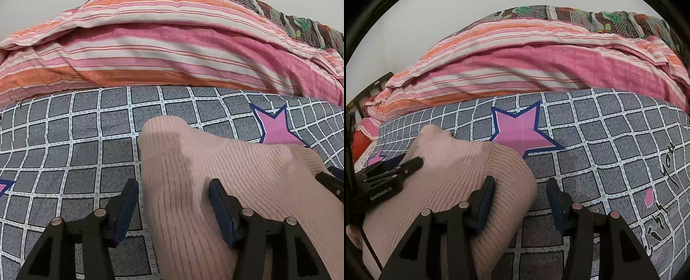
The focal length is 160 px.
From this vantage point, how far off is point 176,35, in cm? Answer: 19.4 centimeters or so.
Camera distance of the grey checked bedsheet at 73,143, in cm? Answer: The grey checked bedsheet at 73,143 sits about 16.8 centimeters away.
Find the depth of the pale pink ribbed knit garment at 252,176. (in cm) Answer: 12.2 centimeters.
